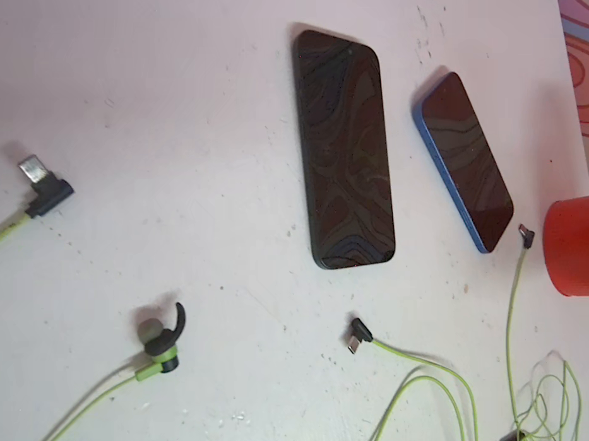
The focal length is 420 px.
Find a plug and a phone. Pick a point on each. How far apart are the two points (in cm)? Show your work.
Plug: at (52, 190), depth ≈ 18.3 cm
Phone: at (338, 85), depth ≈ 29.2 cm
Difference across the image ≈ 14.9 cm
Depth difference = 29.2 - 18.3 = 10.9 cm
Total distance = √(difference across the image² + depth difference²) = √(14.9² + 10.9²) = 18.5 cm
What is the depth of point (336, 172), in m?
0.285
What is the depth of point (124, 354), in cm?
20.0
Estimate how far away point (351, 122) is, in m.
0.297
